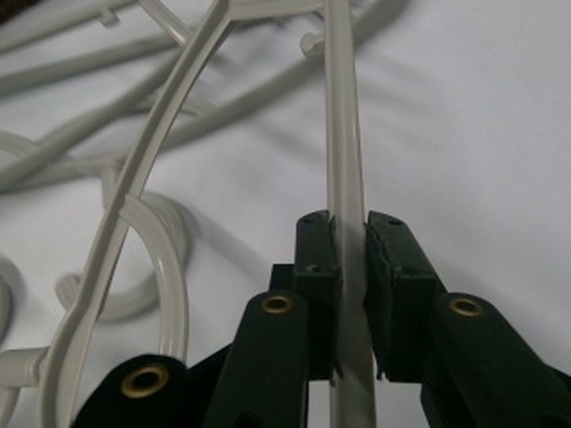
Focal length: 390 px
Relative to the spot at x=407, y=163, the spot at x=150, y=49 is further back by 76 mm.
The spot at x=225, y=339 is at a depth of 162 mm.
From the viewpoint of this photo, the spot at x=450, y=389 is 60 mm away.
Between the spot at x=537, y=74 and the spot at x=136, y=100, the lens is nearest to the spot at x=537, y=74.
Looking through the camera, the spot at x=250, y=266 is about 177 mm away.
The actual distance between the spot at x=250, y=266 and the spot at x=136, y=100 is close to 134 mm.
